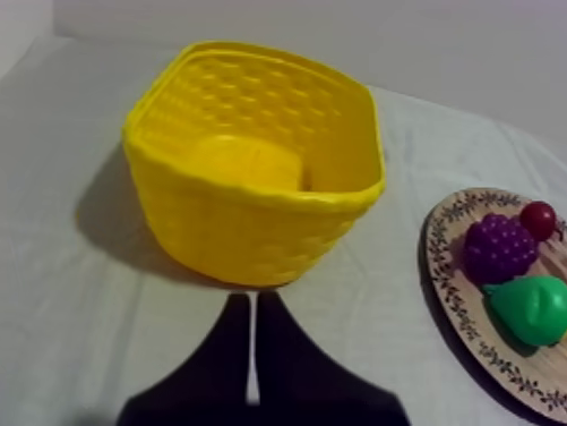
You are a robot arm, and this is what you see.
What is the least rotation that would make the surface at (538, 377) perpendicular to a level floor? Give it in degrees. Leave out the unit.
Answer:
80
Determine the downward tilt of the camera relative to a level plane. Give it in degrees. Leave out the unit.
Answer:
42
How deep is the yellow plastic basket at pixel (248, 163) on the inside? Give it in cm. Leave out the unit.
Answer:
11.3
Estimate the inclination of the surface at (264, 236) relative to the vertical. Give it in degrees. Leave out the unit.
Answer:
8
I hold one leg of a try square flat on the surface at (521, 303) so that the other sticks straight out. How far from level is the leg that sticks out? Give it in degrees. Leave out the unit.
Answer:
15
